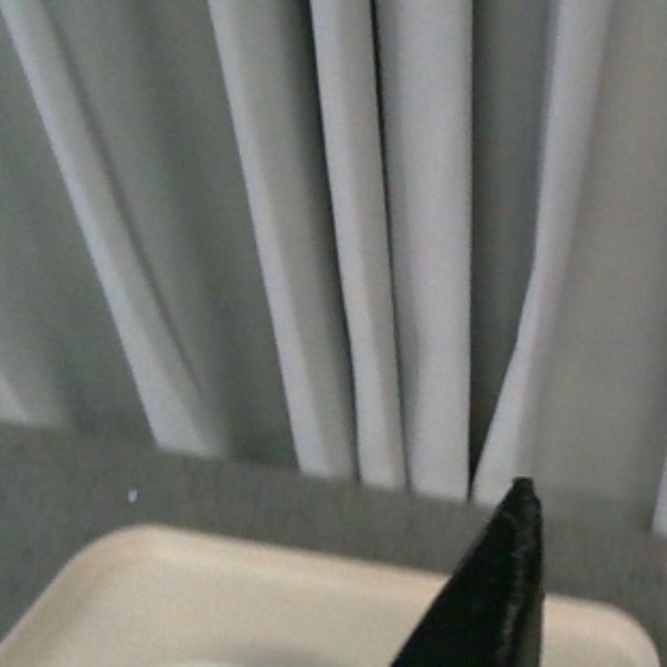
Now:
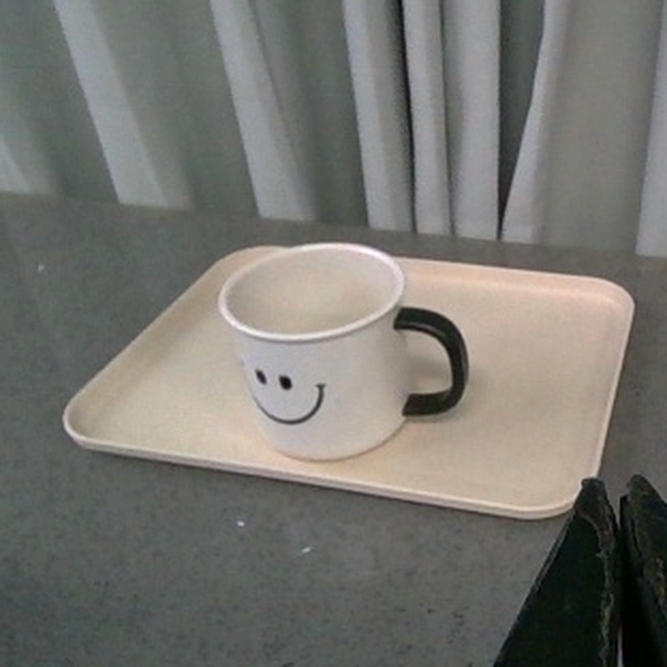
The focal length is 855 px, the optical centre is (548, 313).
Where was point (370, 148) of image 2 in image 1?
[294, 386]
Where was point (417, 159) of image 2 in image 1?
[358, 402]
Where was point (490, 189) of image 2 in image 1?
[457, 444]
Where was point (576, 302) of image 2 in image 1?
[573, 639]
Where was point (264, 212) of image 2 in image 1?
[157, 443]
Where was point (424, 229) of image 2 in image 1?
[369, 480]
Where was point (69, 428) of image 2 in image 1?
out of view
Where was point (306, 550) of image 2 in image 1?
out of view
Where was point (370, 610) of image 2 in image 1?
out of view
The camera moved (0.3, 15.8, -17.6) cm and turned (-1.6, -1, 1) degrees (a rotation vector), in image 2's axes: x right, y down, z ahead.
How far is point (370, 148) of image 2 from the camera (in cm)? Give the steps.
Same point in image 1: (294, 386)
Lens distortion: small
Without the rotation = (294, 386) rotated by (1.6, 1, -1) degrees = (312, 366)
Shift in y = 366 - 148 = 218 px
Pixels from centre = 366 - 313 = 53 px
Depth = (focal length × move down - pixels from centre × move ahead) / shift = (855 × 15.8 - 53 × (-17.6)) / 218 = (13509 - (-932.8)) / 218 = 14441.8 / 218 = 66.2 cm
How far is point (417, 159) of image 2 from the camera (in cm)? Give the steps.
Same point in image 1: (358, 402)
Lens distortion: small
Without the rotation = (358, 402) rotated by (1.6, 1, -1) degrees = (375, 381)
Shift in y = 381 - 159 = 222 px
Pixels from centre = 381 - 313 = 68 px
Depth = (focal length × move down - pixels from centre × move ahead) / shift = (855 × 15.8 - 68 × (-17.6)) / 222 = (13509 - (-1196.8)) / 222 = 14705.8 / 222 = 66.2 cm
